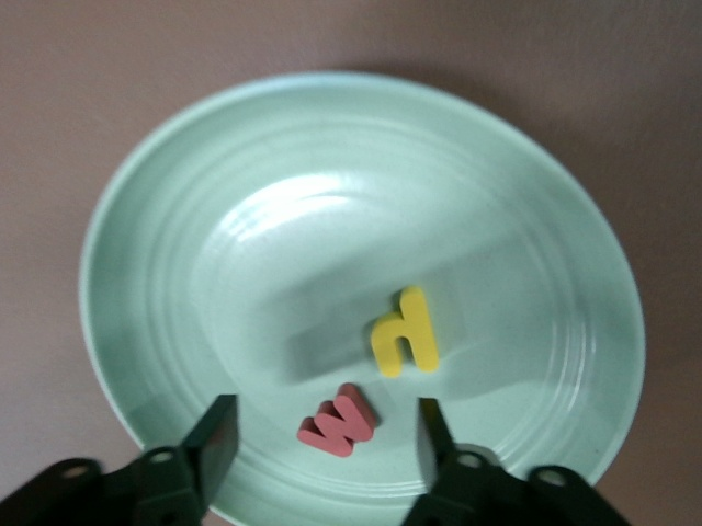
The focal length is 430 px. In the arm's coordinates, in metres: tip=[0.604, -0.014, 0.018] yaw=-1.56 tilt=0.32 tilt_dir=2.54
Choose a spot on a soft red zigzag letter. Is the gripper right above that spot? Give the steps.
Soft red zigzag letter: pixel (344, 421)
Spot straight below the gripper: (335, 405)
Error right in the picture ≈ 0.004 m
Error up in the picture ≈ -0.008 m
Picture right, in the arm's axes = (cos(yaw), sin(yaw)) = (cos(-1.56), sin(-1.56)) = (0.011, -1.000)
Picture up, in the arm's axes = (-sin(yaw), cos(yaw)) = (1.000, 0.011)
Move = error right · picture right + error up · picture up = 0.004 · (0.011, -1.000) + (-0.008) · (1.000, 0.011) = (-0.008, -0.004) m
New position = tip + move = (0.604, -0.014) + (-0.008, -0.004) = (0.596, -0.018) m
Length of the move = √((-0.008)² + (-0.004)²) = 0.009 m
Lined up (within 0.02 m)? 0.009 < 0.02, so yes
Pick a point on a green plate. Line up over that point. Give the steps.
Green plate: pixel (267, 225)
Spot straight below the gripper: (335, 405)
Error right in the picture ≈ -0.024 m
Error up in the picture ≈ 0.076 m
Picture right, in the arm's axes = (cos(yaw), sin(yaw)) = (cos(-1.56), sin(-1.56)) = (0.011, -1.000)
Picture up, in the arm's axes = (-sin(yaw), cos(yaw)) = (1.000, 0.011)
Move = error right · picture right + error up · picture up = -0.024 · (0.011, -1.000) + 0.076 · (1.000, 0.011) = (0.076, 0.025) m
New position = tip + move = (0.604, -0.014) + (0.076, 0.025) = (0.680, 0.011) m
Length of the move = √(0.076² + 0.025²) = 0.080 m
Already lined up (within 0.02 m)? 0.080 ≥ 0.02, so no
